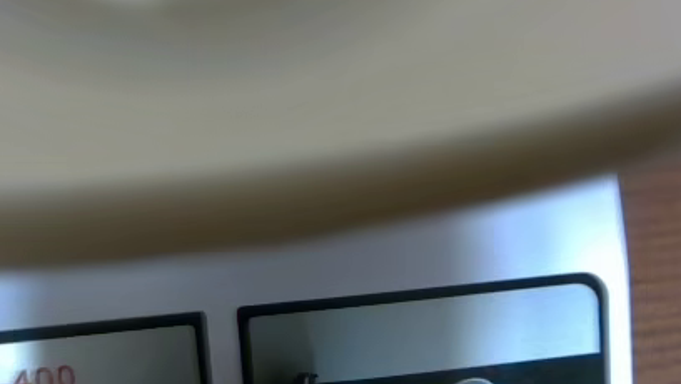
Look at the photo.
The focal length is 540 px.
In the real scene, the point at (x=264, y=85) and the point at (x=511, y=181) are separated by 2.0 inches, point to point.
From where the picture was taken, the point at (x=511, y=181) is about 4.3 inches away.
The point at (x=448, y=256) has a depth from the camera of 4.0 inches.
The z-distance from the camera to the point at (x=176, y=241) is 3.7 inches.
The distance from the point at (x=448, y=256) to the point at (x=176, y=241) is 1.9 inches.
